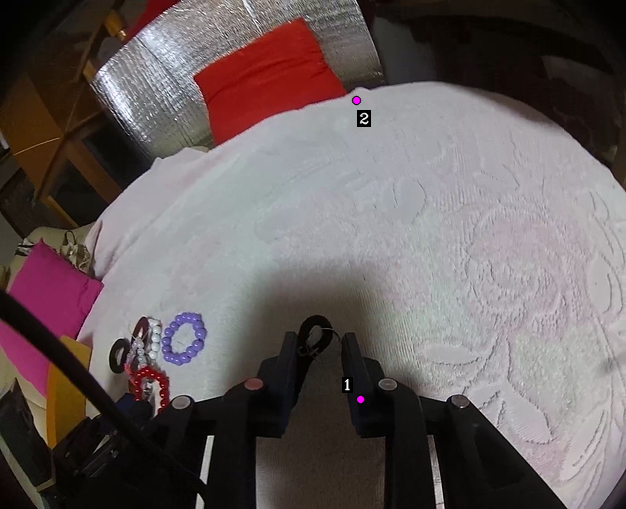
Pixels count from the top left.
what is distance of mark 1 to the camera ~7.3 cm
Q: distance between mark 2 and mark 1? ~49.5 cm
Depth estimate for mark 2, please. ~37.6 cm
